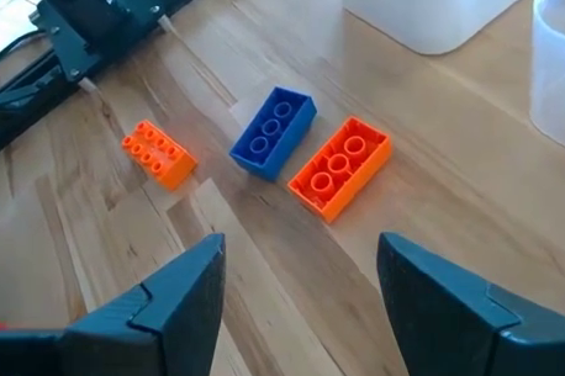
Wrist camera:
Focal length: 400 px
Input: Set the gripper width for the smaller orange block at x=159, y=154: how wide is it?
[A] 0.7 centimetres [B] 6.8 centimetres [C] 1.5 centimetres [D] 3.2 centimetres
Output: [D] 3.2 centimetres
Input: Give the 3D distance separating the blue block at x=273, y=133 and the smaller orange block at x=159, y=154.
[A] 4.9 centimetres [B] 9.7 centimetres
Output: [B] 9.7 centimetres
